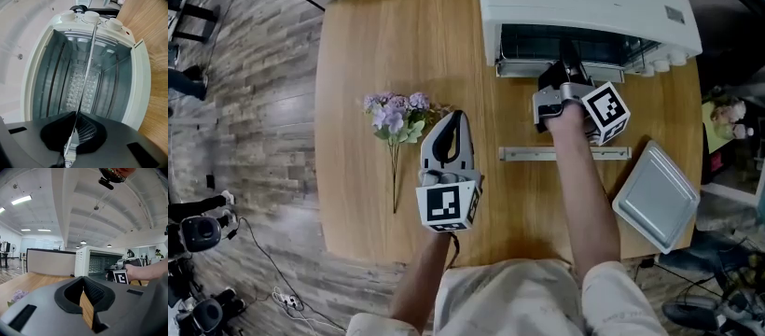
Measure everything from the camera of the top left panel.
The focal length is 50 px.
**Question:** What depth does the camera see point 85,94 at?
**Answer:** Approx. 33.5 cm.

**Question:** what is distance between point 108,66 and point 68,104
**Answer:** Approx. 31.0 cm.

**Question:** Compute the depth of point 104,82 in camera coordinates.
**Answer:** Approx. 30.7 cm.

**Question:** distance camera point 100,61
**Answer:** Approx. 23.5 cm.

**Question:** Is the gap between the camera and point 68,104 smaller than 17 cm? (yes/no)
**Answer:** No.

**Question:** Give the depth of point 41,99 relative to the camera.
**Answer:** Approx. 11.5 cm.

